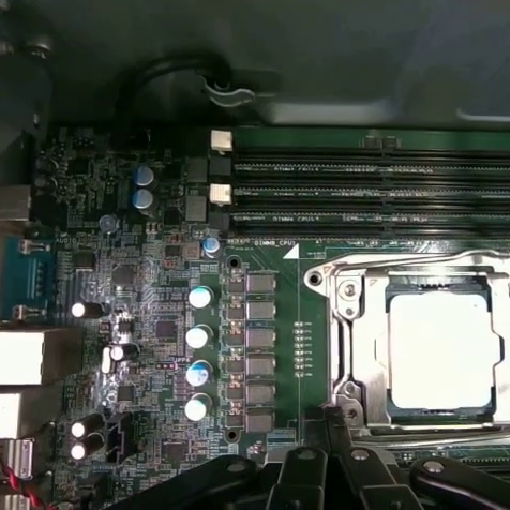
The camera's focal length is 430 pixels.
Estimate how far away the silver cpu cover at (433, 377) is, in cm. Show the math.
Actual size ~ 7.5 cm
Edge pixels: (430, 254), (436, 445)
Apparent size = sqrt((436 - 430)**2 + (445 - 254)**2) = 191 px
Distance from the camera = focal length * actual size / apparent size = 430 * 7.5 / 191 = 16.9 cm
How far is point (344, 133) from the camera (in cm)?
17.6
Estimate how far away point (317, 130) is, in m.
0.18
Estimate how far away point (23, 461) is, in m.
0.14
